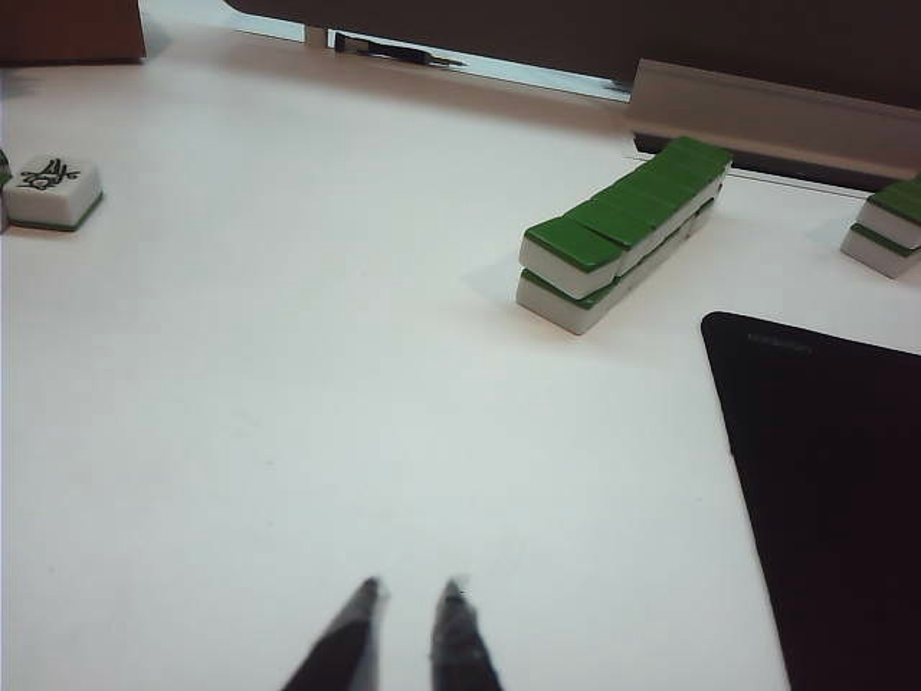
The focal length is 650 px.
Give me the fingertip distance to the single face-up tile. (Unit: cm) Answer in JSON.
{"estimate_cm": 34.5}
